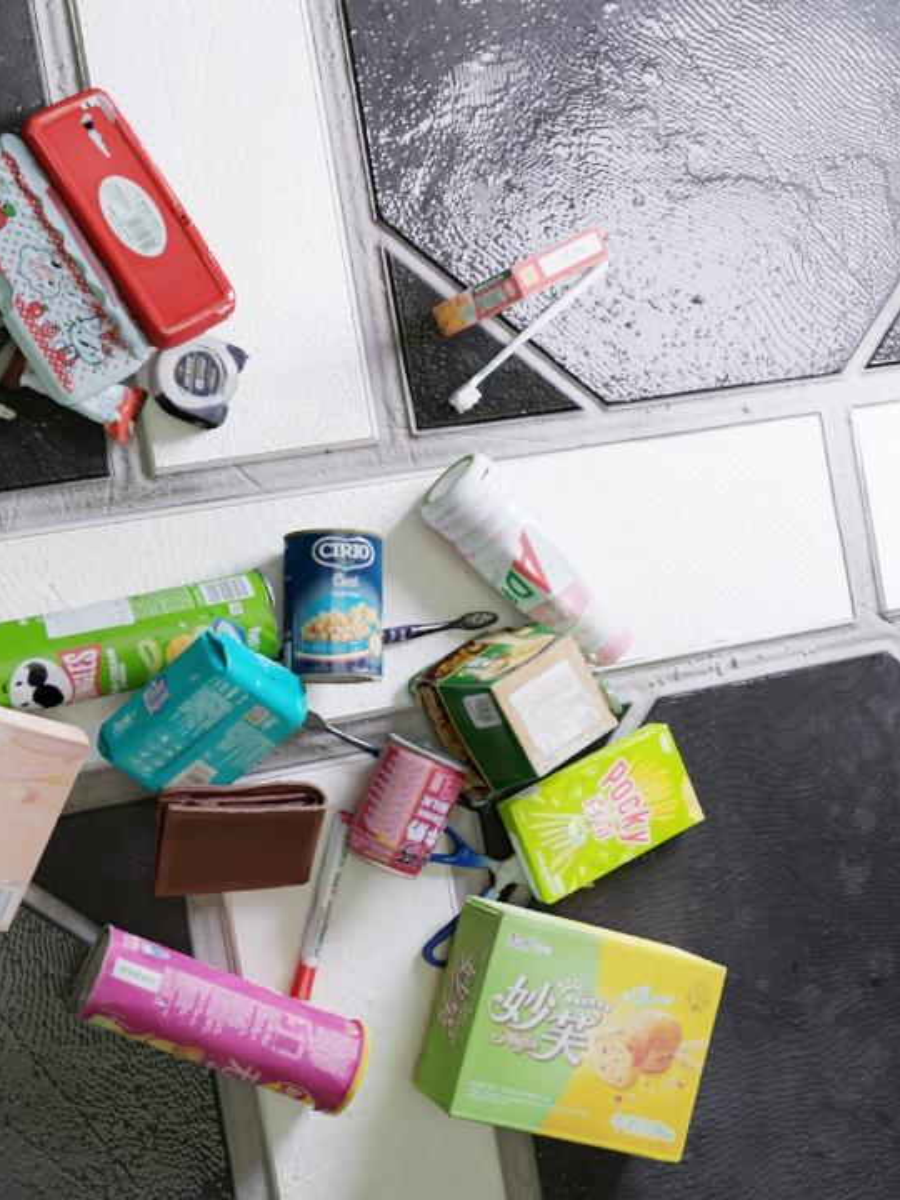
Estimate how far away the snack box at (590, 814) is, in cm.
121.6
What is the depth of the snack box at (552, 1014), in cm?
117.9
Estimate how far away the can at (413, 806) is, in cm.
114.4
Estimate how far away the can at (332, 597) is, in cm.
113.5
